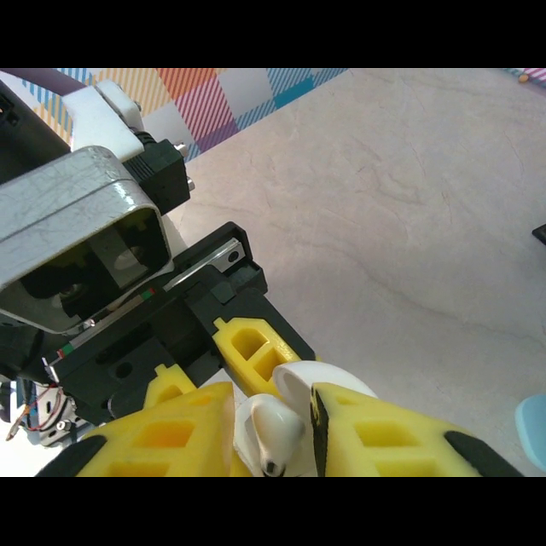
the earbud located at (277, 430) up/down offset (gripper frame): Down: 6 mm.
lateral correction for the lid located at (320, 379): Right.
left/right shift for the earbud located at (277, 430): Right: 1 mm.
